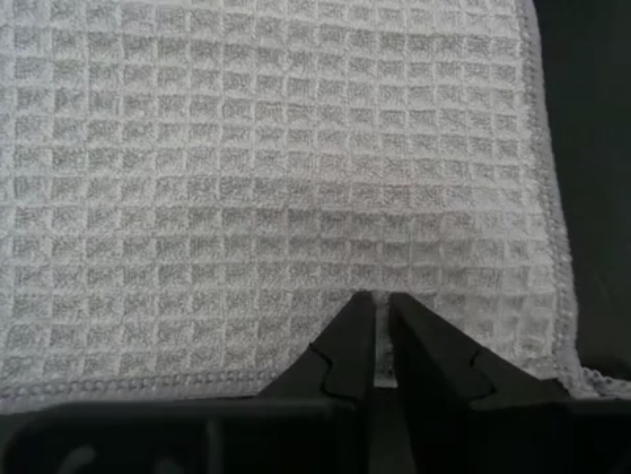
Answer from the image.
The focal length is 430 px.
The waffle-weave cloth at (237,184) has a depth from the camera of 108 millimetres.
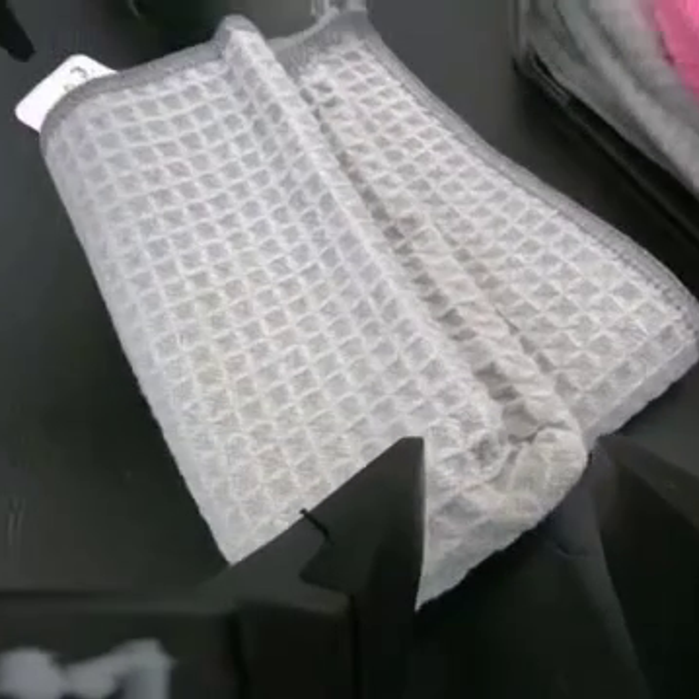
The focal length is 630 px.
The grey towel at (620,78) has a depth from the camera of 183 millimetres.
